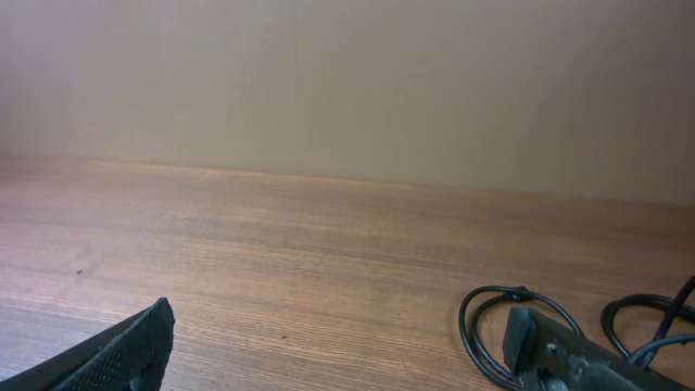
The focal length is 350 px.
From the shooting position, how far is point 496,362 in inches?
11.72

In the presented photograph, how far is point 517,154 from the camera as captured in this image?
584 mm

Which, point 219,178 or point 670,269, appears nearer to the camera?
point 670,269

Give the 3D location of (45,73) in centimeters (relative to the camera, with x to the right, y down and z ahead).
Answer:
(-58.1, -23.5, 67.7)

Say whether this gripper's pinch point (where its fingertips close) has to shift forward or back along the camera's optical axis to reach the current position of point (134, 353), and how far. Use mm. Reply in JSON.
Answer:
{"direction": "back", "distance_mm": 19}

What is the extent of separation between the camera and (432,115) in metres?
0.582

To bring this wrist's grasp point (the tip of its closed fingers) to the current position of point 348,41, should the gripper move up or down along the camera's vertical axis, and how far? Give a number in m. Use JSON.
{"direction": "up", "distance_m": 0.277}

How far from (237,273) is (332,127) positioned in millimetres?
318

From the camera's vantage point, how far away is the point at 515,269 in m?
0.412

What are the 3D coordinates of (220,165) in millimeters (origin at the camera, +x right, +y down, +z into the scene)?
(-243, -57, 696)

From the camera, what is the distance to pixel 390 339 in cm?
32.0

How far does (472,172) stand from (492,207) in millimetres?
83

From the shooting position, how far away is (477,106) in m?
0.564

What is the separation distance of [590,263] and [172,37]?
0.718 metres

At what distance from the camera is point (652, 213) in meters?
0.540

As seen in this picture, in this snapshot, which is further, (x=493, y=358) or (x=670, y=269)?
(x=670, y=269)

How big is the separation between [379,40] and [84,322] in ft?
1.703

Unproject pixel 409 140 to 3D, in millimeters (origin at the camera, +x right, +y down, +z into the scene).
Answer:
(113, -92, 606)

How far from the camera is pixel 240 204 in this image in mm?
553

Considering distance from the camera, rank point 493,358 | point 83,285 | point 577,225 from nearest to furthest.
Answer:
1. point 493,358
2. point 83,285
3. point 577,225

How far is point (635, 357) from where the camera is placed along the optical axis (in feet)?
0.900

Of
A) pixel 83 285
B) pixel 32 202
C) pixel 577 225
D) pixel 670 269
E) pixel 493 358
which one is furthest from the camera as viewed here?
pixel 32 202

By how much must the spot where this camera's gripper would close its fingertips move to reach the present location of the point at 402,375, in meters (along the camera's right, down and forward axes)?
(0.048, 0.113, 0.192)

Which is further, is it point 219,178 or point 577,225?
point 219,178

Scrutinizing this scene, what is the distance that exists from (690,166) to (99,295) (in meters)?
0.830

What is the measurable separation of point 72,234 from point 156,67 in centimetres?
32.6

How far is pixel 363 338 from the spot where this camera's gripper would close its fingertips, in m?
0.247
